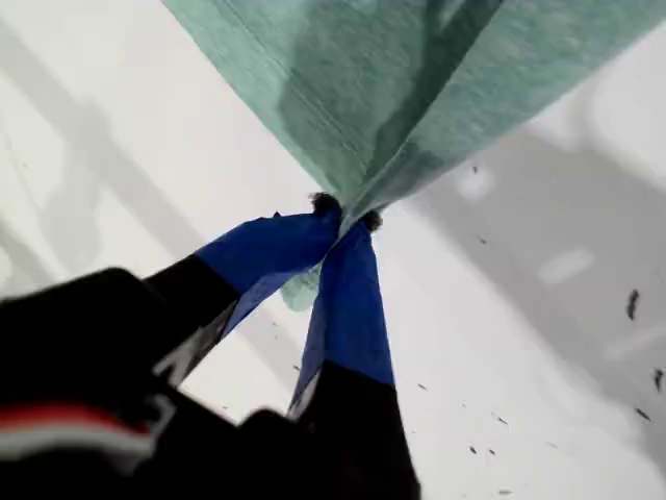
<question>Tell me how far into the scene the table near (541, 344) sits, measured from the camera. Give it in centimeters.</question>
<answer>19.3cm</answer>
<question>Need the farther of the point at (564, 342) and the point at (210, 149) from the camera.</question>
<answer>the point at (210, 149)</answer>
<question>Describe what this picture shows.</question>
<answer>A black gripper with blue-covered fingertips pinches a piece of green cloth above a white surface scattered with small dark specks.</answer>
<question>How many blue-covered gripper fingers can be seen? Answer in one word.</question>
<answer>Two</answer>
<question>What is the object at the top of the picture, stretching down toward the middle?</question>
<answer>It is a piece of light green fabric.</answer>
